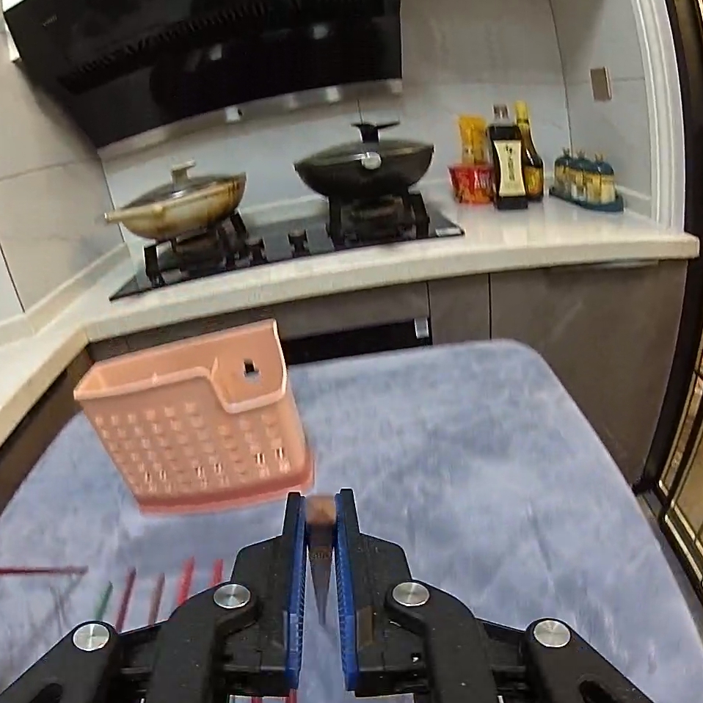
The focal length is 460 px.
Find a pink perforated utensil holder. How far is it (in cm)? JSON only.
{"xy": [198, 423], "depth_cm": 36.3}
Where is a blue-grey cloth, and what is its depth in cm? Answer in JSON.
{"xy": [467, 456], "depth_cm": 40.4}
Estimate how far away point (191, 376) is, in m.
0.338
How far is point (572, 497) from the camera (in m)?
0.333
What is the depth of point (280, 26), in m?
0.829
